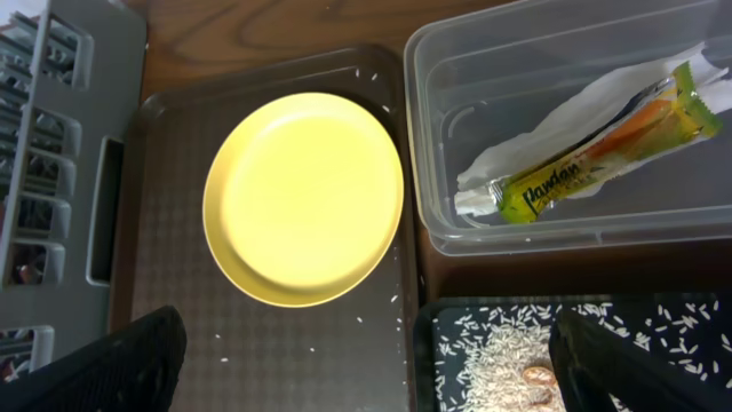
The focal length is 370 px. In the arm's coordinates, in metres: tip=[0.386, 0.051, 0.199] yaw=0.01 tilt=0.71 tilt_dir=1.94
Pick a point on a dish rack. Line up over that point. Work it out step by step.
Dish rack: pixel (72, 46)
Going straight down, the gripper lands at: (438, 307)
Gap right in the image ~ -0.340 m
Gap up in the image ~ 0.244 m
Image right, in the arm's axes = (cos(yaw), sin(yaw)) = (cos(0.01), sin(0.01)) = (1.000, 0.010)
Image up, in the arm's axes = (-sin(yaw), cos(yaw)) = (-0.010, 1.000)
Move = gap right * image right + gap up * image up = -0.340 * (1.000, 0.010) + 0.244 * (-0.010, 1.000) = (-0.342, 0.241) m
Target = tip + move = (0.386, 0.051) + (-0.342, 0.241) = (0.044, 0.292) m
Distance to move = sqrt((-0.342)**2 + 0.241**2) = 0.418 m
Lined up to begin with (within 0.02 m)? 0.418 >= 0.02, so no
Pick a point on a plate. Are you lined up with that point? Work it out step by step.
Plate: pixel (303, 195)
Going straight down, the gripper lands at: (438, 307)
Gap right in the image ~ -0.116 m
Gap up in the image ~ 0.095 m
Image right, in the arm's axes = (cos(yaw), sin(yaw)) = (cos(0.01), sin(0.01)) = (1.000, 0.010)
Image up, in the arm's axes = (-sin(yaw), cos(yaw)) = (-0.010, 1.000)
Move = gap right * image right + gap up * image up = -0.116 * (1.000, 0.010) + 0.095 * (-0.010, 1.000) = (-0.117, 0.094) m
Target = tip + move = (0.386, 0.051) + (-0.117, 0.094) = (0.269, 0.145) m
Distance to move = sqrt((-0.117)**2 + 0.094**2) = 0.150 m
Lined up (within 0.02 m)? 0.150 >= 0.02, so no
